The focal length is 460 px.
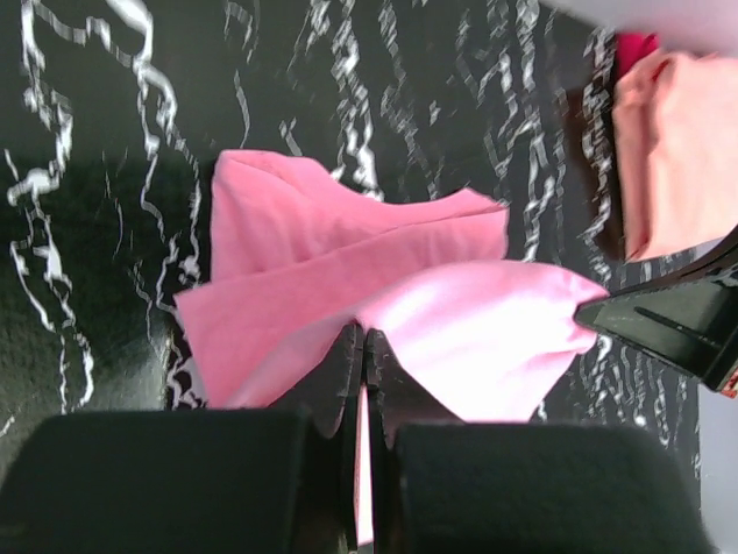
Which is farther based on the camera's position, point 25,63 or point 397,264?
point 397,264

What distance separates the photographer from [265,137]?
283 mm

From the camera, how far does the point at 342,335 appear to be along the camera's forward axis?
0.441ft

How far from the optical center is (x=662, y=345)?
0.911 ft

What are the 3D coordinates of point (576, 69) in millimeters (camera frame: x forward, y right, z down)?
(477, 220, -220)

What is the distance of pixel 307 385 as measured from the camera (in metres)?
0.095

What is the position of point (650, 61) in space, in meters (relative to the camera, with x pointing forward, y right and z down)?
(0.484, 0.303, -0.233)

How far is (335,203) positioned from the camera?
0.304 m

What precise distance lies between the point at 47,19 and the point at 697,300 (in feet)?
1.255

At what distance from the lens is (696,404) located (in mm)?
658

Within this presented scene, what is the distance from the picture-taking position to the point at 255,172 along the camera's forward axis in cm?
27.0

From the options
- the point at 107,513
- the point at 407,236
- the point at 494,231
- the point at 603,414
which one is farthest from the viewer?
the point at 603,414

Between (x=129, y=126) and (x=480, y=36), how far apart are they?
299mm

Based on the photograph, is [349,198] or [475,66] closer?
[349,198]

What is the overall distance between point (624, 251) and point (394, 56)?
372 millimetres

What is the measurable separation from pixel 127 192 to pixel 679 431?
0.730 m

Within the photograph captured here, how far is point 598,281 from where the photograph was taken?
0.504 m
